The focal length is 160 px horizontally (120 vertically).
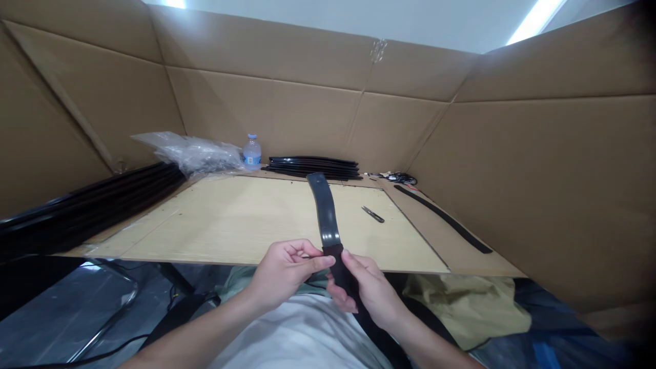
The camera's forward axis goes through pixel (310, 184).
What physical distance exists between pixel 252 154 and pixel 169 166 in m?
0.29

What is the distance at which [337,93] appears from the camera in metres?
0.61

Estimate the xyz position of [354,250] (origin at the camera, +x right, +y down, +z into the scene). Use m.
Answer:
(0.100, 0.201, 0.369)

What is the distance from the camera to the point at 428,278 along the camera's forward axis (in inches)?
28.15

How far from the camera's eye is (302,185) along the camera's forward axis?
629 millimetres

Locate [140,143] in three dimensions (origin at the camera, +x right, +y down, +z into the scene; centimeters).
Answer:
(-56.8, -18.1, 54.0)

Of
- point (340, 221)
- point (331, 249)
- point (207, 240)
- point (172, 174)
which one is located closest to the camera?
point (331, 249)

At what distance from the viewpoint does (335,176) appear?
73.5 cm

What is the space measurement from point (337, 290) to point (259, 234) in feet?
0.77

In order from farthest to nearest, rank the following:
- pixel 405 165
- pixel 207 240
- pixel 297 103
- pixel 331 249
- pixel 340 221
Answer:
pixel 405 165 → pixel 297 103 → pixel 340 221 → pixel 207 240 → pixel 331 249

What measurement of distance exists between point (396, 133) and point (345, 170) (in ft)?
1.00

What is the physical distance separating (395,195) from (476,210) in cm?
24.2

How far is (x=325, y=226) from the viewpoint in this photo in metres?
0.22

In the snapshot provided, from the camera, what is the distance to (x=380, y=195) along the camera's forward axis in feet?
2.12

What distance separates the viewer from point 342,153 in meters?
0.77

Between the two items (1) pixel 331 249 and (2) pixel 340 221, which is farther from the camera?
(2) pixel 340 221

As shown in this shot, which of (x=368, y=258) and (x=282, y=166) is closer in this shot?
(x=368, y=258)

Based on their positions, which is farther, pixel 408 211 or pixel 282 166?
pixel 282 166

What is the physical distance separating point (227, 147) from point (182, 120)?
25.0 cm

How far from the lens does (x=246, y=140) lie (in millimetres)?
706

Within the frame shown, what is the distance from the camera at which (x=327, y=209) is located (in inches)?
8.89

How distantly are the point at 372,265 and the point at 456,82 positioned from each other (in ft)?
2.82

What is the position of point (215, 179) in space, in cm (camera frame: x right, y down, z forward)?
(-36.0, -2.0, 61.3)
